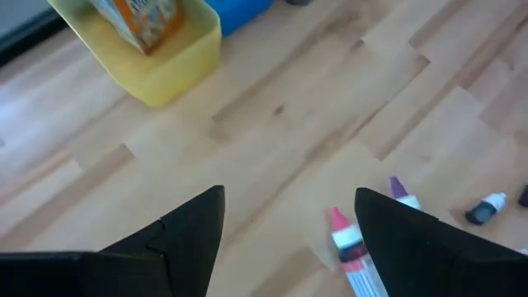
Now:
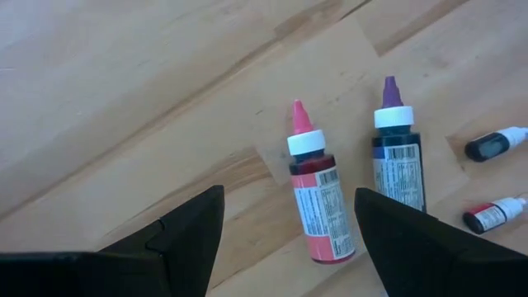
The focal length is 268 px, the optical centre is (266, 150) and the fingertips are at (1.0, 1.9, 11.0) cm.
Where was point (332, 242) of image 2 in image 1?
out of view
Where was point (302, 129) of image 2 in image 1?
[342, 227]
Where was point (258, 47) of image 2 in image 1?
[294, 171]
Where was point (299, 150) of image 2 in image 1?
[343, 243]
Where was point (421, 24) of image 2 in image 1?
[403, 134]
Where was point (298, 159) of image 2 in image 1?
[344, 249]
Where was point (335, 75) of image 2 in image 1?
[351, 185]
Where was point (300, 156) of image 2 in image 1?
[345, 247]
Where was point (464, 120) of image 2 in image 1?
[456, 194]
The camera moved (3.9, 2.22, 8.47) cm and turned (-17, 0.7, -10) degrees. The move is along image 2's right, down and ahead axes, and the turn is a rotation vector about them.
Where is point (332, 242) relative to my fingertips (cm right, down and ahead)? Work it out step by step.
Same point in image 1: out of view, so can't triangulate
Depth ≈ 18.9 cm
Right of the camera = (x − centre x) × depth / focal length = (332 − 266) × 18.9 / 268 = 4.7 cm
Down from the camera = (y − centre y) × depth / focal length = (242 − 150) × 18.9 / 268 = 6.5 cm
From the fingertips = (right, down, depth) − fingertips = (4.7, 6.5, 18.9) − (1.0, 1.9, 11.0) = (3.7, 4.6, 7.9) cm
If I closed now, would that point be between the fingertips? no
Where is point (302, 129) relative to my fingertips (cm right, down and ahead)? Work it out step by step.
Same point in image 1: (342, 227)
Lens distortion: small
Corrected for the turn = (342, 227) rotated by (17, -0.7, 10) degrees = (328, 157)
Shift in y = 157 − 129 = 28 px
Pixels from centre = 157 − 150 = 7 px
Depth = (focal length × move down − pixels from centre × move ahead) / shift = (268 × 2.22 − 7 × 8.47) / 28 = (594.96 − 59.29) / 28 = 535.67 / 28 = 19.1 cm
Right of the camera = (x − centre x) × depth / focal length = (302 − 266) × 19.1 / 268 = 2.6 cm
Down from the camera = (y − centre y) × depth / focal length = (129 − 150) × 19.1 / 268 = -1.5 cm
From the fingertips = (right, down, depth) − fingertips = (2.6, -1.5, 19.1) − (1.0, 1.9, 11.0) = (1.6, -3.4, 8.1) cm
If I closed now, would that point be between the fingertips? no
